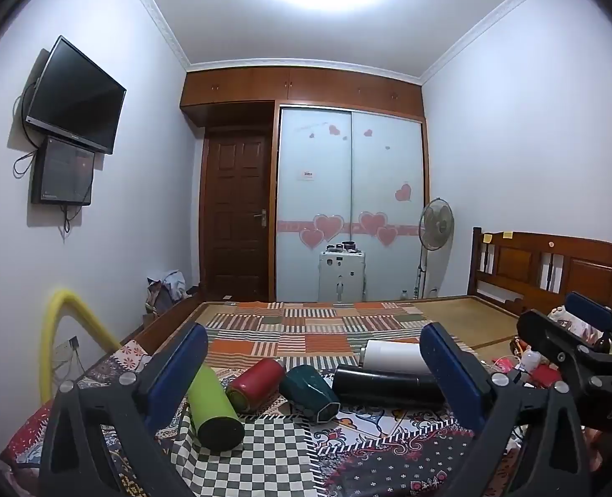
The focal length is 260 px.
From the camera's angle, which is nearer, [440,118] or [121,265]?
[121,265]

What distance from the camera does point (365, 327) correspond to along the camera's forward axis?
1.192 m

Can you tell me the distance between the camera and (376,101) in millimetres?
2253

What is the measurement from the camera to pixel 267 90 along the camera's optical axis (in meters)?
2.169

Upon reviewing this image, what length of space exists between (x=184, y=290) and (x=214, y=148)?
5.857 feet

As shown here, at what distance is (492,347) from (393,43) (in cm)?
246.0

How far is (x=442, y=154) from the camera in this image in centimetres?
207.1

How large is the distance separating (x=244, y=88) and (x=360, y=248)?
1990 mm

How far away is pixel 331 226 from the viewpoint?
2381mm

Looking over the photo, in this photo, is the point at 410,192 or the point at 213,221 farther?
the point at 213,221

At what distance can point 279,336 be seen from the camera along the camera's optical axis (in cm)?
108.5

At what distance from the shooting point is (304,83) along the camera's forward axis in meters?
2.186

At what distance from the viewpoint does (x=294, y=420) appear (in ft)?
1.104

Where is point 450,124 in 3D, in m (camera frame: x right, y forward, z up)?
(1.304, 1.862, 1.134)

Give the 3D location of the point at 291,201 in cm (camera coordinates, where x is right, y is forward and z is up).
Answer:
(-13.2, 234.6, 43.2)

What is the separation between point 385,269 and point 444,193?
94.7 cm

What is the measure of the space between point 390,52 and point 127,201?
2.630m

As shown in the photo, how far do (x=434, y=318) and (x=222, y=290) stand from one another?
7.974 ft

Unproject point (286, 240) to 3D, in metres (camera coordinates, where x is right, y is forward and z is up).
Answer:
(-0.185, 2.373, 0.078)

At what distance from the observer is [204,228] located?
2.886 meters

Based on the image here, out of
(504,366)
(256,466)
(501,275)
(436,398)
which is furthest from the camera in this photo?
(501,275)

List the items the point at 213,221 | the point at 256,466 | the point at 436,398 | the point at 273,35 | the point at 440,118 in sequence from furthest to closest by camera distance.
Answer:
the point at 213,221 → the point at 440,118 → the point at 273,35 → the point at 436,398 → the point at 256,466

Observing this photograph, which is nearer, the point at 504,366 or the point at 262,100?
the point at 504,366
